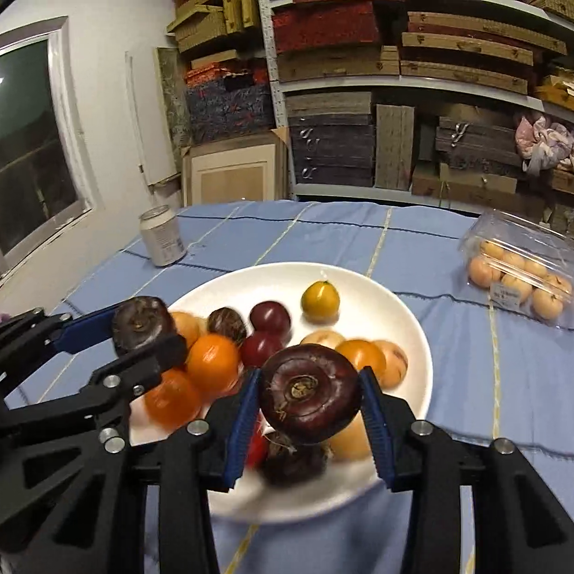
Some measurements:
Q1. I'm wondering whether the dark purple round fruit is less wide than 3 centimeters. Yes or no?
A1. No.

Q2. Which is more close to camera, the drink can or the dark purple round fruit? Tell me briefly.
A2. The dark purple round fruit is closer.

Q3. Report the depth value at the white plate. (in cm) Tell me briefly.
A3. Estimated at 25.8 centimeters.

